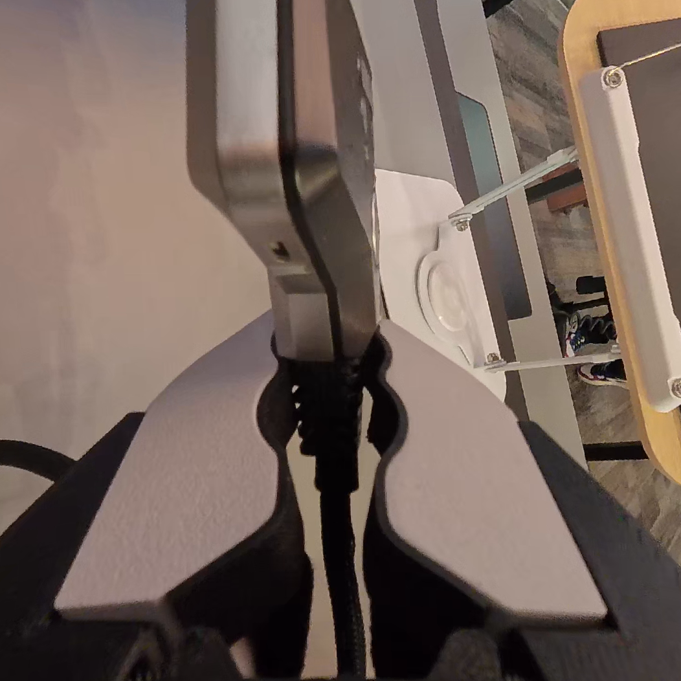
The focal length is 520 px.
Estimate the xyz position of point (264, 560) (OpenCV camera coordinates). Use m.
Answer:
(-0.010, 0.030, 0.068)

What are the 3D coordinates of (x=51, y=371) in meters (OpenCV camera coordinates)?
(-0.126, 0.015, 0.225)

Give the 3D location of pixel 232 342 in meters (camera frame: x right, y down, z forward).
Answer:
(-0.023, 0.001, 0.112)

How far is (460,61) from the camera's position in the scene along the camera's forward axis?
61.1cm

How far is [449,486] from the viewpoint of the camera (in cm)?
7.9

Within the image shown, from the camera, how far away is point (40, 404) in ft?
0.72

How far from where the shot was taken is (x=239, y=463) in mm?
81

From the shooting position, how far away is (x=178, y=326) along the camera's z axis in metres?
0.28

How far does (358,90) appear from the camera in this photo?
82 millimetres

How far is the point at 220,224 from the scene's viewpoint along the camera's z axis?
31.0 cm

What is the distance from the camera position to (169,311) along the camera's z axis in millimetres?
273

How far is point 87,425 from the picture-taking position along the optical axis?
232 mm
